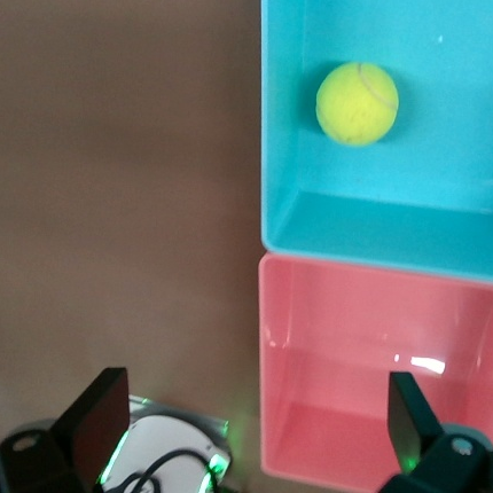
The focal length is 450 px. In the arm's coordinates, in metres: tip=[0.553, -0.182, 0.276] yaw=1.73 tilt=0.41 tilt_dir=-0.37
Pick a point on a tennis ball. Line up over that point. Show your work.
Tennis ball: pixel (358, 102)
Where the gripper would land: (342, 150)
Gap right in the picture ~ 0.015 m
Gap up in the picture ~ 0.054 m
Picture right, in the arm's axes = (cos(yaw), sin(yaw)) = (cos(1.73), sin(1.73)) = (-0.159, 0.987)
Picture up, in the arm's axes = (-sin(yaw), cos(yaw)) = (-0.987, -0.159)
Move = gap right * picture right + gap up * picture up = 0.015 * (-0.159, 0.987) + 0.054 * (-0.987, -0.159) = (-0.056, 0.006) m
Goal = tip + move = (0.553, -0.182) + (-0.056, 0.006) = (0.497, -0.176) m
Length of the move = sqrt((-0.056)**2 + 0.006**2) = 0.056 m
Lined up to begin with (within 0.02 m)? 0.056 >= 0.02, so no
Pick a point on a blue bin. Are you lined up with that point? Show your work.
Blue bin: pixel (279, 116)
Where the gripper would land: (342, 150)
Gap right in the picture ~ -0.042 m
Gap up in the picture ~ 0.045 m
Picture right, in the arm's axes = (cos(yaw), sin(yaw)) = (cos(1.73), sin(1.73)) = (-0.159, 0.987)
Picture up, in the arm's axes = (-sin(yaw), cos(yaw)) = (-0.987, -0.159)
Move = gap right * picture right + gap up * picture up = -0.042 * (-0.159, 0.987) + 0.045 * (-0.987, -0.159) = (-0.038, -0.049) m
Goal = tip + move = (0.553, -0.182) + (-0.038, -0.049) = (0.515, -0.231) m
Length of the move = sqrt((-0.038)**2 + (-0.049)**2) = 0.062 m
Lined up (within 0.02 m)? 0.062 >= 0.02, so no
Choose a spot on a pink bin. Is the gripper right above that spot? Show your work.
Pink bin: pixel (279, 401)
Where the gripper would land: (342, 150)
Gap right in the picture ~ -0.061 m
Gap up in the picture ~ -0.315 m
Picture right, in the arm's axes = (cos(yaw), sin(yaw)) = (cos(1.73), sin(1.73)) = (-0.159, 0.987)
Picture up, in the arm's axes = (-sin(yaw), cos(yaw)) = (-0.987, -0.159)
Move = gap right * picture right + gap up * picture up = -0.061 * (-0.159, 0.987) + (-0.315) * (-0.987, -0.159) = (0.321, -0.010) m
Goal = tip + move = (0.553, -0.182) + (0.321, -0.010) = (0.874, -0.192) m
Length of the move = sqrt(0.321**2 + (-0.010)**2) = 0.321 m
Lined up (within 0.02 m)? 0.321 >= 0.02, so no
